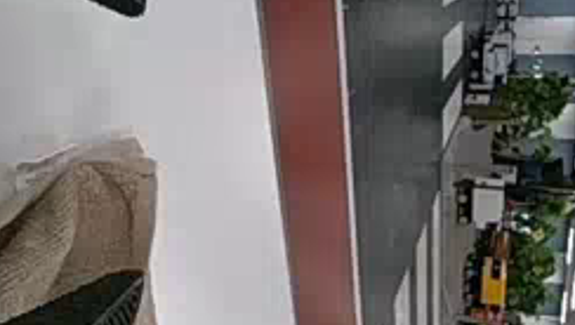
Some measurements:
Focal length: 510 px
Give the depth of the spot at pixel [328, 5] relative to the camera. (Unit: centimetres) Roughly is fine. Maybe 276 centimetres.
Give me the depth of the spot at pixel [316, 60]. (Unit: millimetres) Somewhere near 2702 millimetres.
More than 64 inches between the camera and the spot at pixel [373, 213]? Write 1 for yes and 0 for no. 1
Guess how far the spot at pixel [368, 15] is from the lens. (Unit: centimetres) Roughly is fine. It's about 344 centimetres away.
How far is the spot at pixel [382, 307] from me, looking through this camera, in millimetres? The depth is 4327 millimetres.
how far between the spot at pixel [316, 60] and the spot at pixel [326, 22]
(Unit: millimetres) My estimate is 237 millimetres.
